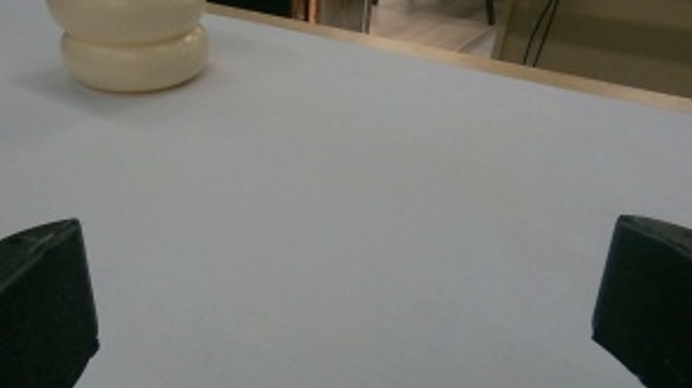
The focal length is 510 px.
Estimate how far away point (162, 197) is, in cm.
24.7
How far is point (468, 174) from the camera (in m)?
0.270
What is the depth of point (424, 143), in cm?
29.7
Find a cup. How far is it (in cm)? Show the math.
Location: (129, 26)
Opposite edges: (61, 29), (202, 29)
Size in pixels = 202 - 61 = 141 px
Actual size ≈ 9.0 cm
Depth = focal length · actual size / size in pixels = 510 · 9.0 / 141 = 32.6 cm
